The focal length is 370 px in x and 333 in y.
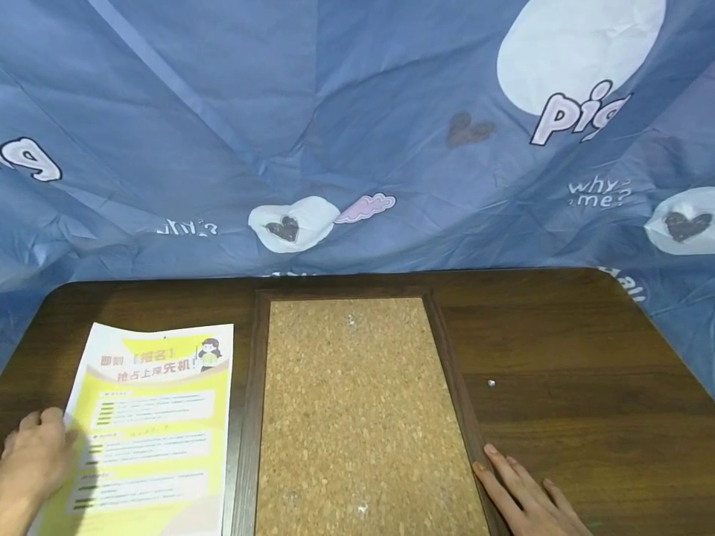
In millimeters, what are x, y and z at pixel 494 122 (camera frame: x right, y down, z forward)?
(157, -186, 446)

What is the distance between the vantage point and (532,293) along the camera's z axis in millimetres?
696

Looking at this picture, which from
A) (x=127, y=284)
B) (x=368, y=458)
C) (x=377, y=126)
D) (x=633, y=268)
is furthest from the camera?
(x=633, y=268)

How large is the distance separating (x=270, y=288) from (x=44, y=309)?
0.384 metres

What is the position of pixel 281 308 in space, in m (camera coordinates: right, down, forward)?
(-0.122, 0.073, 0.594)

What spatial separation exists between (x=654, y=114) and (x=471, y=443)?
0.498 meters

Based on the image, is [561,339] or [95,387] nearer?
[95,387]

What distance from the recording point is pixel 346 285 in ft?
2.124

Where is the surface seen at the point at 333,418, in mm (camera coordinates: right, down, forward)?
(-32, 215, 481)

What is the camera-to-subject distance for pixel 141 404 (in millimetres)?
476

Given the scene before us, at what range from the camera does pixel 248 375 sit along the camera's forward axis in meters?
0.510

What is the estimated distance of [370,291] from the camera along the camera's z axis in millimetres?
634

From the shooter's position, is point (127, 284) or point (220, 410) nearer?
point (220, 410)

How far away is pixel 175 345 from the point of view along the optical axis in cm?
54.2

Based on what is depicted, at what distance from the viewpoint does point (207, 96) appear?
0.278 meters

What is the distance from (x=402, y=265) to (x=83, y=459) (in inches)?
21.13

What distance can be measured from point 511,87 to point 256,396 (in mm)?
506

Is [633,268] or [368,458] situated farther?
[633,268]

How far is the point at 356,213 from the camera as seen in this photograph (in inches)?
20.56

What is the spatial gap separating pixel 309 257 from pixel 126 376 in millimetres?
329

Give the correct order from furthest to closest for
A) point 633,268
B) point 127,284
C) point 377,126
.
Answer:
point 633,268
point 127,284
point 377,126

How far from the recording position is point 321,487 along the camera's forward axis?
1.389ft

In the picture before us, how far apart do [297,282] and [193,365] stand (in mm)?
221
